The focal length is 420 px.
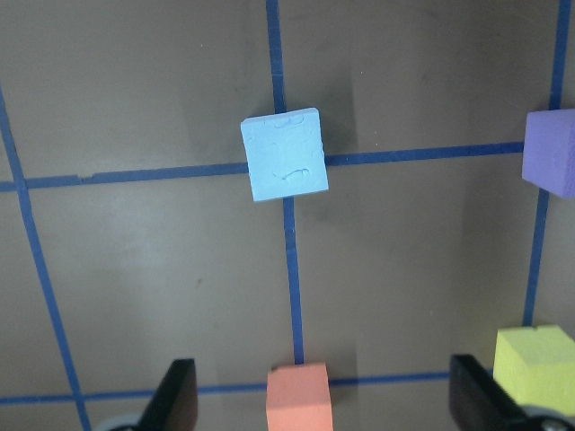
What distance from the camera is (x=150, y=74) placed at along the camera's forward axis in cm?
35.0

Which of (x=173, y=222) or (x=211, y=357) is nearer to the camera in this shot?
(x=173, y=222)

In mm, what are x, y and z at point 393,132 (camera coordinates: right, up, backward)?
(89, 71, -366)

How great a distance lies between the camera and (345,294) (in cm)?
41.6

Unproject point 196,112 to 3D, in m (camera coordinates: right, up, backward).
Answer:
(-0.084, 0.087, -0.360)

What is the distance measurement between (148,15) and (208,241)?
0.20 m

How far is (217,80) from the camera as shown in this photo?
35.2 cm

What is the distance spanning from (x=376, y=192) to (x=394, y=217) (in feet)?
0.10

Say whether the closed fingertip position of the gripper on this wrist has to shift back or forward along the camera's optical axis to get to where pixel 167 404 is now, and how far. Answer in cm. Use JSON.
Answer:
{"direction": "back", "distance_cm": 4.5}

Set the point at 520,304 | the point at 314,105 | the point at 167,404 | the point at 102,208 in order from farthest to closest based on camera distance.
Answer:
the point at 520,304, the point at 102,208, the point at 314,105, the point at 167,404

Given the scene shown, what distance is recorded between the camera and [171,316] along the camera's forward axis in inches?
16.64

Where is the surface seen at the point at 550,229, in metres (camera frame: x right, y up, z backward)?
(0.245, -0.016, -0.395)

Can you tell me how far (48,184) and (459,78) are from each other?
1.235 feet

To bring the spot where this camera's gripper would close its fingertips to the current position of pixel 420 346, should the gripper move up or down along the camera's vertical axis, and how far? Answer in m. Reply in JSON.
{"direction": "down", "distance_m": 0.080}

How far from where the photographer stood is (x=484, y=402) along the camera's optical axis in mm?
118

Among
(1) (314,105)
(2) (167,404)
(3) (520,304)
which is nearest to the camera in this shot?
(2) (167,404)

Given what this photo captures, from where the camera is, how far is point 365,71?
350 mm

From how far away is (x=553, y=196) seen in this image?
38.4 cm

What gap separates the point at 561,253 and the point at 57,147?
482 mm

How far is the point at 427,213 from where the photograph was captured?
389 mm

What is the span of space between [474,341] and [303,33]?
0.35 meters

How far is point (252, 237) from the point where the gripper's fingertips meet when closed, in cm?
24.5

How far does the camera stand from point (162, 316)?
1.386ft

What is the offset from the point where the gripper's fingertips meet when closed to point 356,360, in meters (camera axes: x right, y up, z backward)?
(0.056, -0.097, -0.280)

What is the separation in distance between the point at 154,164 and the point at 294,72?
14.9 cm

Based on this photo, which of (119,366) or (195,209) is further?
(119,366)

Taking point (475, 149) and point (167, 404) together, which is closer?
point (167, 404)
